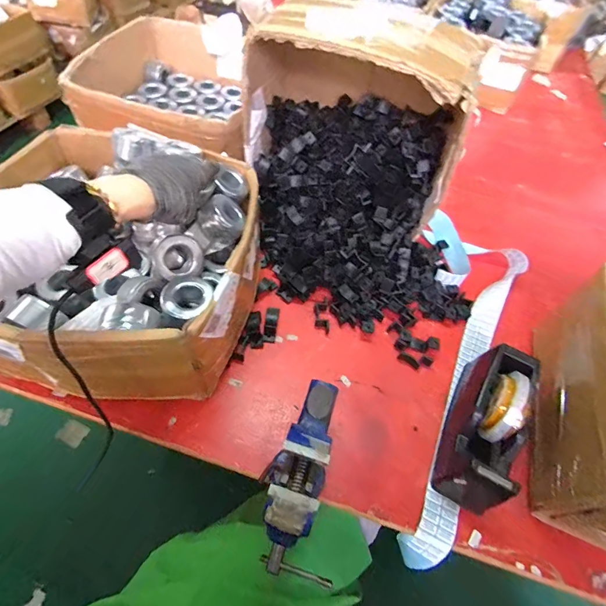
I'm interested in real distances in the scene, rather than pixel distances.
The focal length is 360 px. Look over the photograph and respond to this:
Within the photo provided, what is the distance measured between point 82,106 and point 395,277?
632mm

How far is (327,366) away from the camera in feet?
1.841

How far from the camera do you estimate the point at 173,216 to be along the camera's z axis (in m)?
0.382

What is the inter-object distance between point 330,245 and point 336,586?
1.719 feet

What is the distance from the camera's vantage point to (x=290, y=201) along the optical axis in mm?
646

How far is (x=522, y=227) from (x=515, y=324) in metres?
0.248

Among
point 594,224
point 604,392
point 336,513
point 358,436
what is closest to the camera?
point 604,392

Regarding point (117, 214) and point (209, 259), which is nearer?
point (117, 214)

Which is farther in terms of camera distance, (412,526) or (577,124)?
(577,124)

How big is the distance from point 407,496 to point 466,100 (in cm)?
51.5

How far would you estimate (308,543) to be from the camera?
0.576m

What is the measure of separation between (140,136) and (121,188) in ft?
0.738

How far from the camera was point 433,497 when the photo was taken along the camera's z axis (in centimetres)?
46.5

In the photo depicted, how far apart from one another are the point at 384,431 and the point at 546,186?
2.582 ft

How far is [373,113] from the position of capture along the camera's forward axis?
65.5 centimetres

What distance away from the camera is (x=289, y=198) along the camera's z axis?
646mm

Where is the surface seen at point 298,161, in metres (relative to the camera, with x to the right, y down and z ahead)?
(-0.009, -0.249, 0.640)

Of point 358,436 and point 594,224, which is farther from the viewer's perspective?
point 594,224

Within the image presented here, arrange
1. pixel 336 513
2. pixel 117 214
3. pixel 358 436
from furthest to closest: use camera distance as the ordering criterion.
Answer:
pixel 336 513, pixel 358 436, pixel 117 214

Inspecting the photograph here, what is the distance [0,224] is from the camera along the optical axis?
0.854 ft

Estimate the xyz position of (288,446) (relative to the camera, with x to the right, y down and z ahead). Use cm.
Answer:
(-1.6, 15.6, 39.4)

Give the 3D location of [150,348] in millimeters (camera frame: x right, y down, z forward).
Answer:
(-161, 48, 382)

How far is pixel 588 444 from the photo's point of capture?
40.1 centimetres
